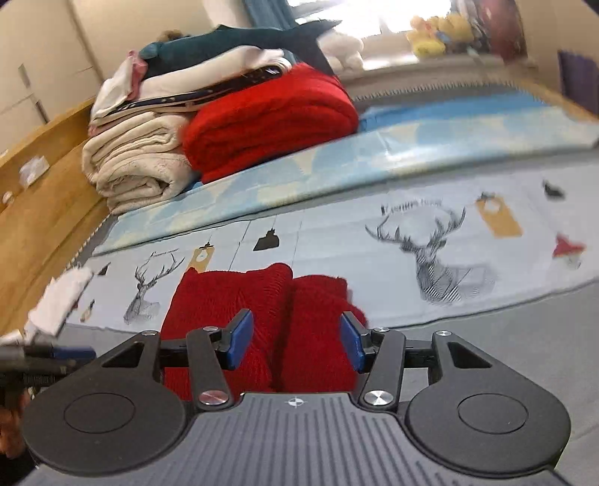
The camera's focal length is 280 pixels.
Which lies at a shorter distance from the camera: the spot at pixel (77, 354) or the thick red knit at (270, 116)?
spot at pixel (77, 354)
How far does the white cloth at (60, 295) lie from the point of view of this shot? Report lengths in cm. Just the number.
68.9
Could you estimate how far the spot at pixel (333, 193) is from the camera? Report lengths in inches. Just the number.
24.3
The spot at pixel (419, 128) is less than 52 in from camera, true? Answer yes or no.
yes
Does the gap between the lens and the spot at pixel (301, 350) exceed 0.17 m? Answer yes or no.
yes
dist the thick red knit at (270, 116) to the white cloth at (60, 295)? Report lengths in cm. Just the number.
89.8
